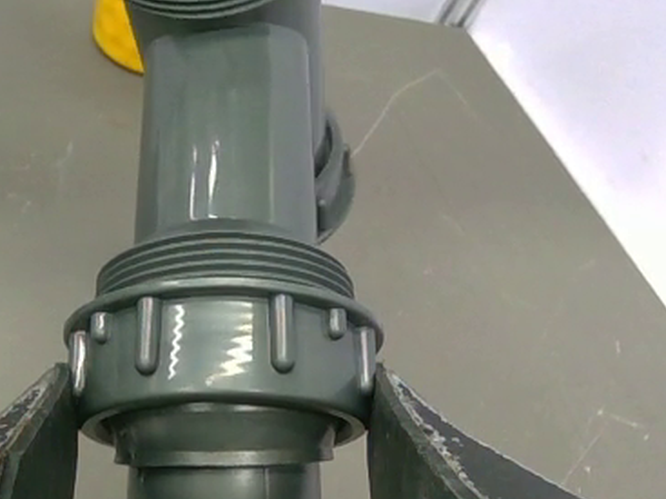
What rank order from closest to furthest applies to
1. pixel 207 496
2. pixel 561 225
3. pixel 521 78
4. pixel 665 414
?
pixel 207 496
pixel 665 414
pixel 561 225
pixel 521 78

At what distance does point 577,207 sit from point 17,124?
49.8 centimetres

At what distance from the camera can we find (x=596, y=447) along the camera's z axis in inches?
19.35

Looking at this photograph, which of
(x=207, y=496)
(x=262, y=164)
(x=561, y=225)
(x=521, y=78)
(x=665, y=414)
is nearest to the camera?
(x=207, y=496)

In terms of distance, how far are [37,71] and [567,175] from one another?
49.9 centimetres

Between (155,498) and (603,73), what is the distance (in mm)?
715

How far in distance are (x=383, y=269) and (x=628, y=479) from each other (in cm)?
21.3

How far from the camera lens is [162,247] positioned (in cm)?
13.9

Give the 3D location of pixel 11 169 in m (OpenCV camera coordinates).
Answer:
(-0.199, -0.050, 0.423)

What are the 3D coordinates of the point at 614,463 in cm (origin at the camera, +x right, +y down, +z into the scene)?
(18.6, 14.3, 48.9)

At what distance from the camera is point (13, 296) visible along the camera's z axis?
0.367m

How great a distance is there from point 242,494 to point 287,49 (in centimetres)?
10.5

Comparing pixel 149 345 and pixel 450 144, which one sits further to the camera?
pixel 450 144

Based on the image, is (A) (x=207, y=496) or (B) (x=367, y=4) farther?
(B) (x=367, y=4)

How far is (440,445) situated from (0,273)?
333mm

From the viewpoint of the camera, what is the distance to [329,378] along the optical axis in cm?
13.5

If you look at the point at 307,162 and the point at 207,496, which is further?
the point at 307,162

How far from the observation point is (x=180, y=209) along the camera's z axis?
0.158 m

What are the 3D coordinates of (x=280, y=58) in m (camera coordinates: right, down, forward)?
(-0.013, -0.045, 0.173)

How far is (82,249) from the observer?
408 mm

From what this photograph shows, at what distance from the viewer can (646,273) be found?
26.57 inches

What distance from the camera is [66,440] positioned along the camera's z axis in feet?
0.401

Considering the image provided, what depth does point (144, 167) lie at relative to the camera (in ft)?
0.559
